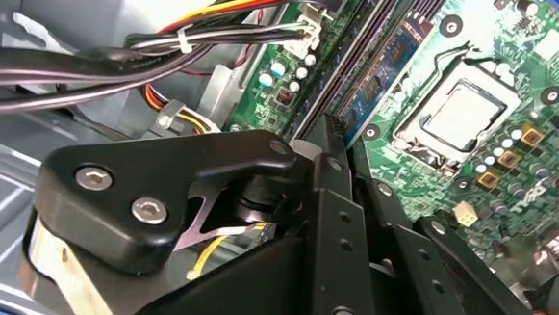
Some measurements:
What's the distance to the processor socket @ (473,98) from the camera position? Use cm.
21.8 centimeters
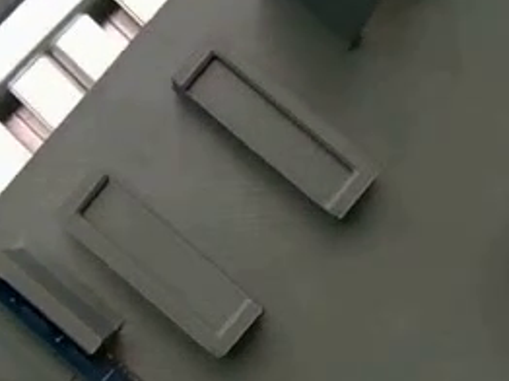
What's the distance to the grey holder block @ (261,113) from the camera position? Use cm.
20.3 centimeters
